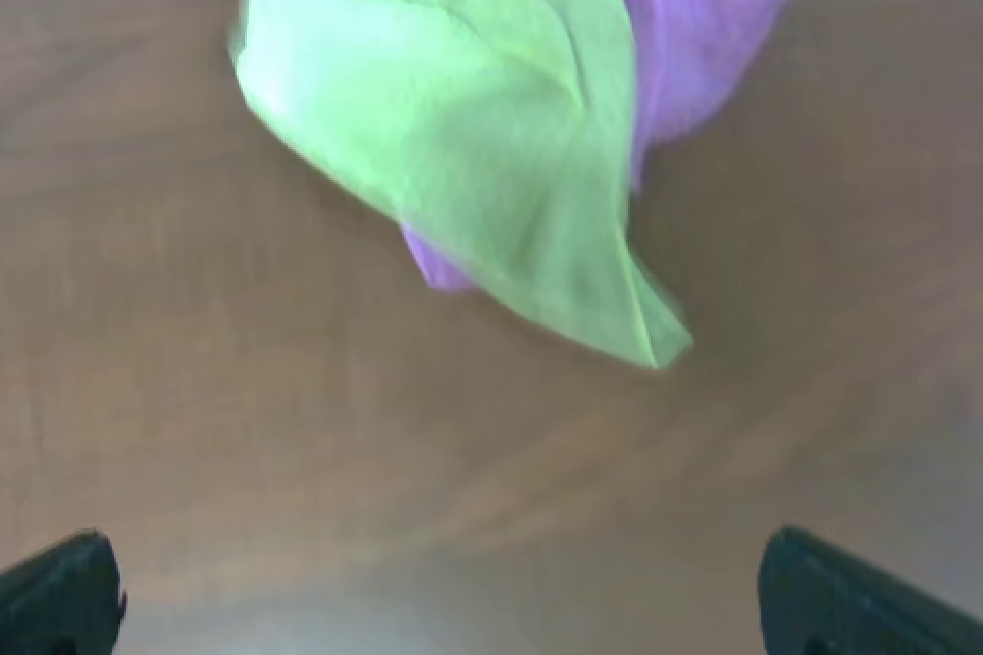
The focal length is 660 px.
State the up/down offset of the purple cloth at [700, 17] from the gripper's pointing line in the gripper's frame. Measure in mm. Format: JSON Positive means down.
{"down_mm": -82}
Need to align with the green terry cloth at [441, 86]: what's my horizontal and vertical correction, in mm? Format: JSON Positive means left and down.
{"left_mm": -4, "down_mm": -54}
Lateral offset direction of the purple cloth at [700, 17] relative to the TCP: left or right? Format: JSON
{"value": "right"}
